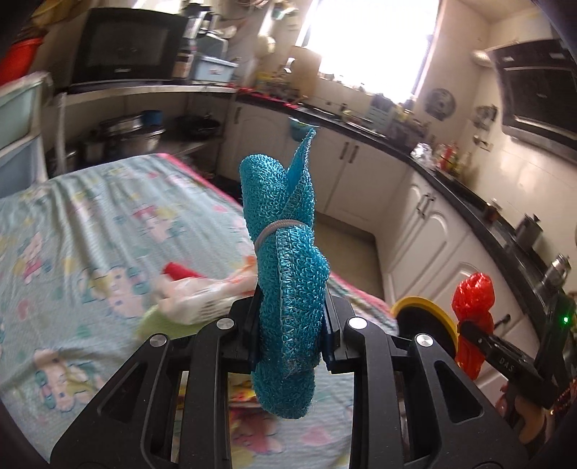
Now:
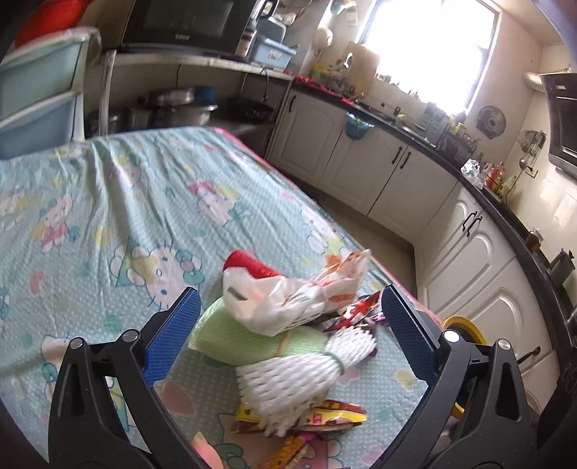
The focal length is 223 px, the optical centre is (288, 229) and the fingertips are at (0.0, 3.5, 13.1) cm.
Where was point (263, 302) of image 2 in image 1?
[173, 297]
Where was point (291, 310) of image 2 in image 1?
[192, 300]
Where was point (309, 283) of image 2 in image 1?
[222, 281]
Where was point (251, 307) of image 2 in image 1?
[168, 302]
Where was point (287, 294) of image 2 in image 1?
[196, 290]
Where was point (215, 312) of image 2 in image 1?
[152, 312]
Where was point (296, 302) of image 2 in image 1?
[198, 294]
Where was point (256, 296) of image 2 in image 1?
[171, 293]
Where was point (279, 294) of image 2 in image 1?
[186, 290]
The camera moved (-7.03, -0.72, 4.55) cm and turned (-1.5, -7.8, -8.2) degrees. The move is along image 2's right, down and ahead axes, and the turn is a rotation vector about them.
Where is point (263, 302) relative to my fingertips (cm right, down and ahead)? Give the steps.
In image 1: (173, 297)
Lens distortion: too large to triangulate
Depth ≈ 15.0 cm
Right of the camera ≈ -1.7 cm
Down from the camera ≈ 5.1 cm
From the fingertips = (right, down, depth) - fingertips = (-1.7, 5.1, 15.0) - (0.0, 3.5, 13.1) = (-1.7, 1.6, 1.9) cm
Between the fingers? no
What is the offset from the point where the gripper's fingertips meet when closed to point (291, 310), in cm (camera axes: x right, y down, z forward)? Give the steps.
In image 1: (192, 300)
Lens distortion: too large to triangulate
Depth ≈ 15.0 cm
Right of the camera ≈ 0.3 cm
Down from the camera ≈ 5.7 cm
From the fingertips = (right, down, depth) - fingertips = (0.3, 5.7, 15.0) - (0.0, 3.5, 13.1) = (0.3, 2.2, 1.9) cm
Between the fingers? no
